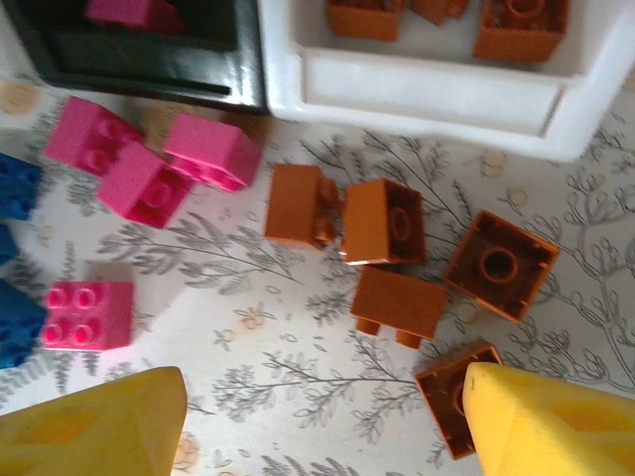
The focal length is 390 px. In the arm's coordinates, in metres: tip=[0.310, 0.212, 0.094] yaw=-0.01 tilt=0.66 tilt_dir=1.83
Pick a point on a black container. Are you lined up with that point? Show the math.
Black container: pixel (210, 64)
Where the gripper would land, going straight down: (360, 352)
Gap right in the image ≈ -0.052 m
Gap up in the image ≈ 0.118 m
Image right, in the arm's axes = (cos(yaw), sin(yaw)) = (cos(-0.01), sin(-0.01)) = (1.000, -0.010)
Image up, in the arm's axes = (-sin(yaw), cos(yaw)) = (0.010, 1.000)
Move = gap right × image right + gap up × image up = -0.052 × (1.000, -0.010) + 0.118 × (0.010, 1.000) = (-0.051, 0.119) m
Target = tip + move = (0.310, 0.212) + (-0.051, 0.119) = (0.259, 0.331) m
Distance to move = √((-0.051)² + 0.119²) = 0.129 m
Lined up (within 0.02 m)? 0.129 ≥ 0.02, so no
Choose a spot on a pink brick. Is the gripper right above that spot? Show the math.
Pink brick: pixel (212, 151)
Where the gripper would land, going straight down: (360, 352)
Gap right in the image ≈ -0.056 m
Gap up in the image ≈ 0.084 m
Image right, in the arm's axes = (cos(yaw), sin(yaw)) = (cos(-0.01), sin(-0.01)) = (1.000, -0.010)
Image up, in the arm's axes = (-sin(yaw), cos(yaw)) = (0.010, 1.000)
Move = gap right × image right + gap up × image up = -0.056 × (1.000, -0.010) + 0.084 × (0.010, 1.000) = (-0.055, 0.085) m
Target = tip + move = (0.310, 0.212) + (-0.055, 0.085) = (0.255, 0.297) m
Distance to move = √((-0.055)² + 0.085²) = 0.101 m
Lined up (within 0.02 m)? 0.101 ≥ 0.02, so no
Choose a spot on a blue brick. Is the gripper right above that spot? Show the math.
Blue brick: pixel (21, 178)
Where the gripper would land, going straight down: (360, 352)
Gap right in the image ≈ -0.174 m
Gap up in the image ≈ 0.089 m
Image right, in the arm's axes = (cos(yaw), sin(yaw)) = (cos(-0.01), sin(-0.01)) = (1.000, -0.010)
Image up, in the arm's axes = (-sin(yaw), cos(yaw)) = (0.010, 1.000)
Move = gap right × image right + gap up × image up = -0.174 × (1.000, -0.010) + 0.089 × (0.010, 1.000) = (-0.173, 0.091) m
Target = tip + move = (0.310, 0.212) + (-0.173, 0.091) = (0.137, 0.303) m
Distance to move = √((-0.173)² + 0.091²) = 0.195 m
Lined up (within 0.02 m)? 0.195 ≥ 0.02, so no
